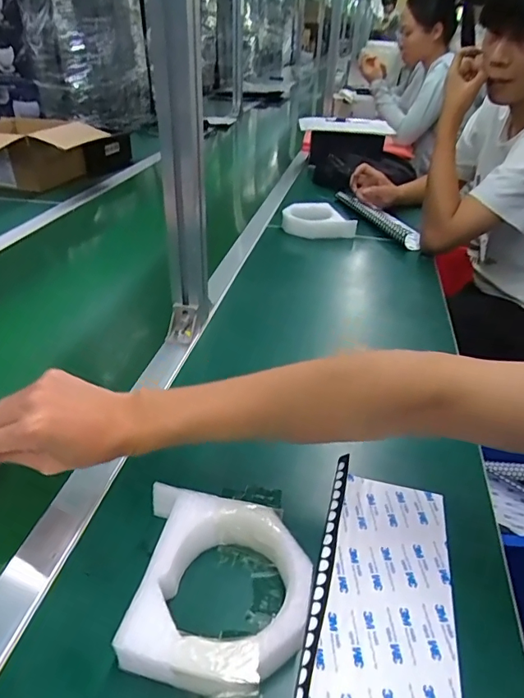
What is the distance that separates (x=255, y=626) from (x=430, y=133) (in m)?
1.501

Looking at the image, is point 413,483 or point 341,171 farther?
point 341,171

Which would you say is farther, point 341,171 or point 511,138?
point 341,171

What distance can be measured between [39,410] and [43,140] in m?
0.928

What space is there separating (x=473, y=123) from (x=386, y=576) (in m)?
0.942

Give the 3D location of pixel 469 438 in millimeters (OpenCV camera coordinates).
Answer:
(150, 64, 346)

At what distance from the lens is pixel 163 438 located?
15.70 inches

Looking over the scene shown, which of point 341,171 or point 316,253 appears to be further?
point 341,171

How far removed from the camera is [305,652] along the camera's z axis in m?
0.314

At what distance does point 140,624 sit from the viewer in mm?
310

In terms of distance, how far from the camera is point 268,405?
0.389 m

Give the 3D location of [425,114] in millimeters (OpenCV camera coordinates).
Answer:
(451, -646, 1322)

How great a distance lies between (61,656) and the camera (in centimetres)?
32.0

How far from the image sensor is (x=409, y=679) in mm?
320

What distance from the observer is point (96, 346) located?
186.0 cm

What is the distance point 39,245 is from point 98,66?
28.90 inches

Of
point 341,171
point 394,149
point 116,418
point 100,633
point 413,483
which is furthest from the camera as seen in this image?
point 394,149

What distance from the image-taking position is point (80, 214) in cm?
161.5

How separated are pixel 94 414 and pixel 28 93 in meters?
1.392

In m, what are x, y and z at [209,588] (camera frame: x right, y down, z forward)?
(-0.040, 0.184, 0.370)

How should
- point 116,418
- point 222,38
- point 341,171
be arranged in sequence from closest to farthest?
point 116,418 < point 341,171 < point 222,38

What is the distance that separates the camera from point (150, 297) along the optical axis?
5.977ft

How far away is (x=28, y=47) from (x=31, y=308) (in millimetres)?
814
